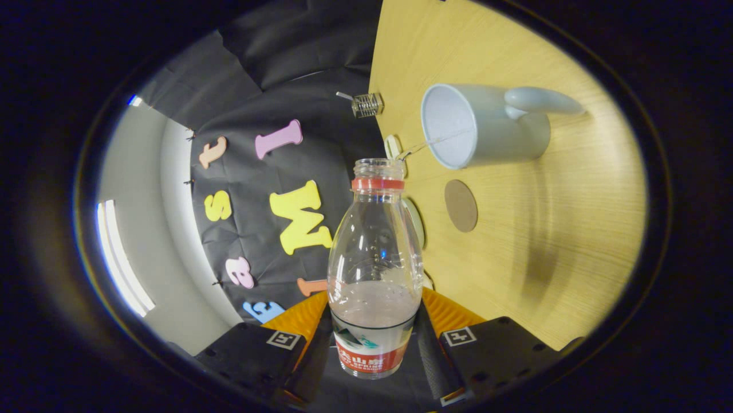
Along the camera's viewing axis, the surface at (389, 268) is 0.091 meters out.
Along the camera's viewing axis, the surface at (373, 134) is 0.816 meters out.
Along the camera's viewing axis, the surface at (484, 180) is 0.234 meters out.
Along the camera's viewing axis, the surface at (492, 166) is 0.207 meters out.
